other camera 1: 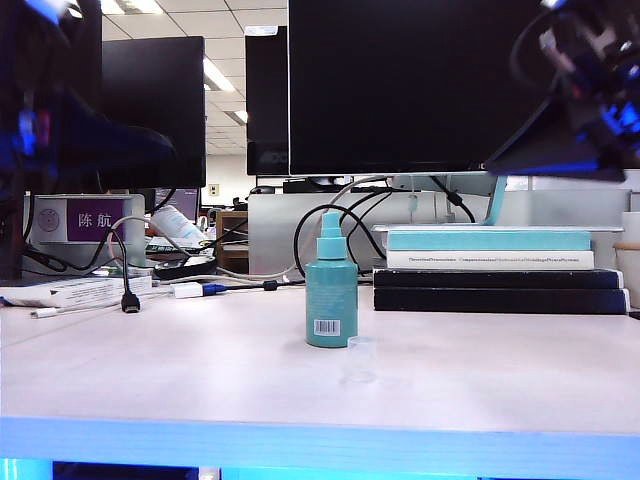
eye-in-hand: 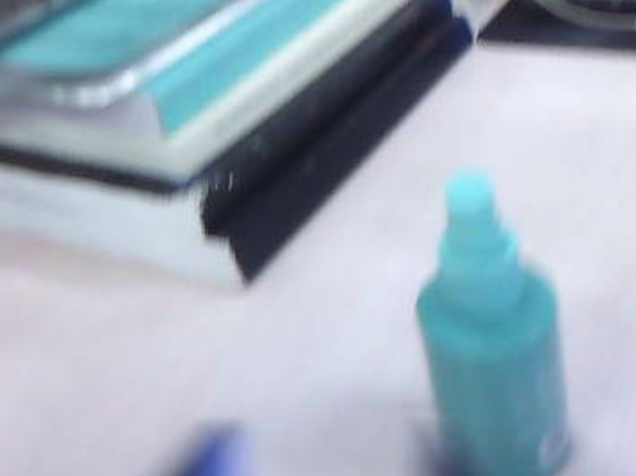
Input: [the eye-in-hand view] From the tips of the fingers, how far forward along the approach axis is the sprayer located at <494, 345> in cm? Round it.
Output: 12 cm.
